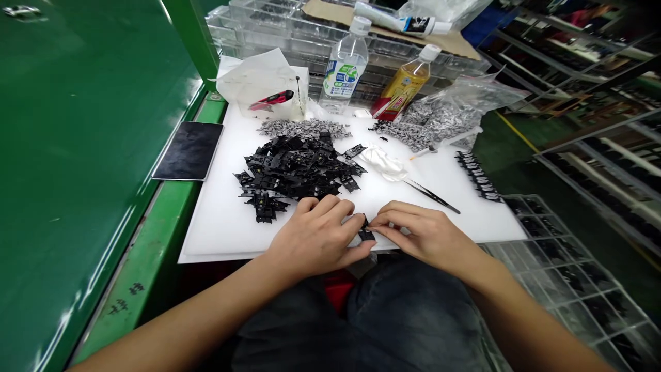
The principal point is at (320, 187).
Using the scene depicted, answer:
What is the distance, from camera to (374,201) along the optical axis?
0.986ft

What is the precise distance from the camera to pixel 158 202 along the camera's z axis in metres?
0.240

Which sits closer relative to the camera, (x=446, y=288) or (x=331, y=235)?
(x=331, y=235)

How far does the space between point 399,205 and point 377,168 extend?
0.133 m

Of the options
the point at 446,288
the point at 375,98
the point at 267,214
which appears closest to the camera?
the point at 267,214

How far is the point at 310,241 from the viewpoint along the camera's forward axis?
0.191 metres

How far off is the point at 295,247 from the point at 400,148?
0.355m

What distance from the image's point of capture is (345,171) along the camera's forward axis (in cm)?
29.3

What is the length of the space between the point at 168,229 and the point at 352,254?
0.255 metres

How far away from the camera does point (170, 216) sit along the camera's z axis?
23.3 centimetres

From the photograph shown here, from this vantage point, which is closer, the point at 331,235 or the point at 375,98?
the point at 331,235

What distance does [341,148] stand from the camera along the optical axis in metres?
0.338

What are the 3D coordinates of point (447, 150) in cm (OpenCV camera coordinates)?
(31.1, -12.0, 40.3)

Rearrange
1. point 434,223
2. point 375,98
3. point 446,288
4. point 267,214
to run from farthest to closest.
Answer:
1. point 375,98
2. point 446,288
3. point 267,214
4. point 434,223

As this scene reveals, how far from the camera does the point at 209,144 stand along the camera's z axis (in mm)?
297

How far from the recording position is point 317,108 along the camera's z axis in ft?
1.221

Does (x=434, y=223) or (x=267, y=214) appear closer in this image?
(x=434, y=223)

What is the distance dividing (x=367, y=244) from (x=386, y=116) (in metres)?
0.406

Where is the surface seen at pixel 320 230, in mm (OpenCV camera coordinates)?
(-1, 67, 191)

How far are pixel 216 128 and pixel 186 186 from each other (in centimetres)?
15.7

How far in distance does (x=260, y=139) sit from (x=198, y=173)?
0.133m

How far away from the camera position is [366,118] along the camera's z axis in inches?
16.17

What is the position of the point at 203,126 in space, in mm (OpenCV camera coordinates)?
(-223, -154, 313)
